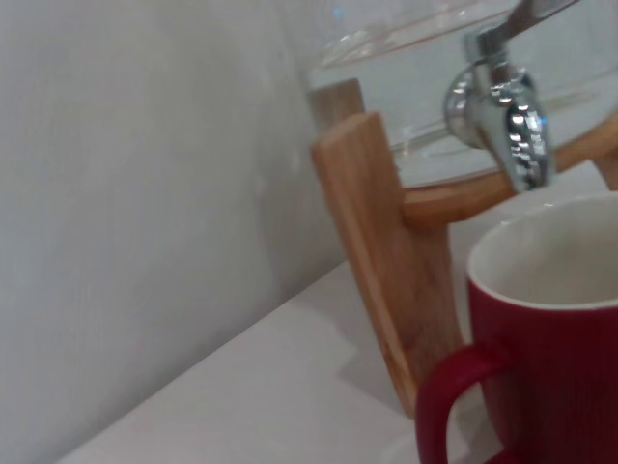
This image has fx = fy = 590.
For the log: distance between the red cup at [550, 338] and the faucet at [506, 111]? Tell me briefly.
Somewhere around 3 inches.
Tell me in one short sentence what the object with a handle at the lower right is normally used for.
It is normally used for drinking hot or cold beverages.
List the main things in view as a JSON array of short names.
["red mug", "clear drink dispenser", "metal spigot", "wooden stand", "white surface", "pale wall"]
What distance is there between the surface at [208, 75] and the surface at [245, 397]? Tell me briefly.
Roughly 8 inches.
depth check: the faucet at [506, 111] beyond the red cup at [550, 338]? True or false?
true
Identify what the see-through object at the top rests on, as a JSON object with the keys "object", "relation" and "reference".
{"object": "clear dispenser", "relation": "on", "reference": "wooden stand"}
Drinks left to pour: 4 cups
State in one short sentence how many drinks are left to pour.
There are 4 cups left to pour.
